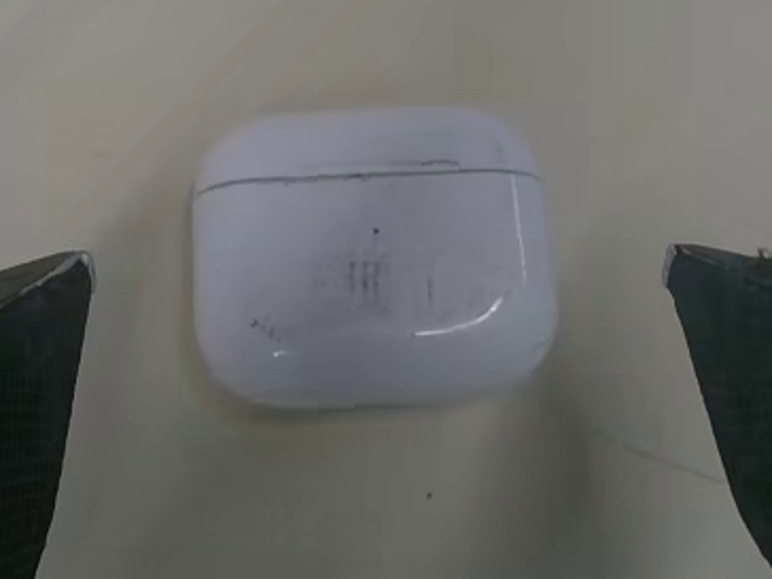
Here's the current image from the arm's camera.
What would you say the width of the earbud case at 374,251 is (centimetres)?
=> That'd be about 4.7 centimetres.
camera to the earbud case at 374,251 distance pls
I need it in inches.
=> Estimated at 4.1 inches.
